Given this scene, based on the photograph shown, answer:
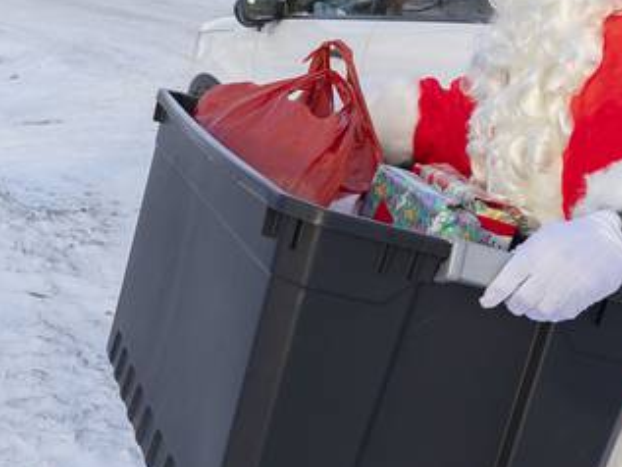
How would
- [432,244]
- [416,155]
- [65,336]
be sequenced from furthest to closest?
1. [65,336]
2. [416,155]
3. [432,244]

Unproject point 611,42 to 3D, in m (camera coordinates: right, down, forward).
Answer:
(0.44, -0.28, 1.98)

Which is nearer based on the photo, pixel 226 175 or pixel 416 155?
pixel 226 175

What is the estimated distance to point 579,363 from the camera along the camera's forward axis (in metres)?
1.72

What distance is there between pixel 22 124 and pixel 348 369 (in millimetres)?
8680

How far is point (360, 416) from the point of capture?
5.47 feet

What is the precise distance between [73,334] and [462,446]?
3299 mm

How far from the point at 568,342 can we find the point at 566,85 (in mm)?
485

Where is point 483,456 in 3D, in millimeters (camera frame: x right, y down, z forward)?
(223, 287, 1751)

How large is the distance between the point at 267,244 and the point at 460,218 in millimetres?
394

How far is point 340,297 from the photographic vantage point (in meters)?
1.61

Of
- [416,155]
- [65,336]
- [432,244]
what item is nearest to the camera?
[432,244]

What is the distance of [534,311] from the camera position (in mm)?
1591

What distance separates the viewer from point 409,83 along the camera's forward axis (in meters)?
2.50

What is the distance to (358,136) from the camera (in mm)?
2045

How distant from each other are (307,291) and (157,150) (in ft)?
2.96

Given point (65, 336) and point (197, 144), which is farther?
point (65, 336)

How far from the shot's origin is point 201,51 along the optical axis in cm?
706

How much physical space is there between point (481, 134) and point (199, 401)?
2.26 ft

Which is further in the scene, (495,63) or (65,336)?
(65,336)

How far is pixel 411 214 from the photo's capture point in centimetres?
202

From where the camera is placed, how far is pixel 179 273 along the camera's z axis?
2087 millimetres

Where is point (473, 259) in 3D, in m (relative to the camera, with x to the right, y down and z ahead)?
(0.19, 0.03, 1.62)
